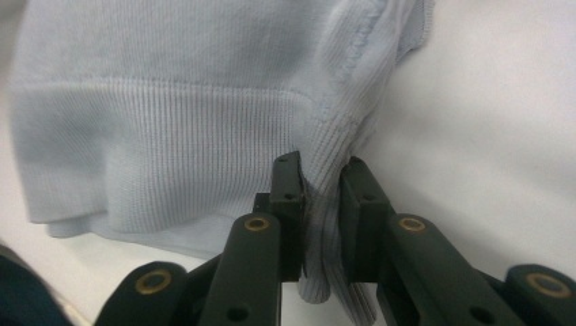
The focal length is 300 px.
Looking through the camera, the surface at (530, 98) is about 11.6 centimetres away.
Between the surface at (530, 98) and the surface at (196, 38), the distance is 12.9 centimetres.
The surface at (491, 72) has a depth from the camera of 12.4 centimetres.
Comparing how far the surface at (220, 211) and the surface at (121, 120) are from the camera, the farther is the surface at (220, 211).
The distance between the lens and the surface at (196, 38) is 9.8 centimetres.
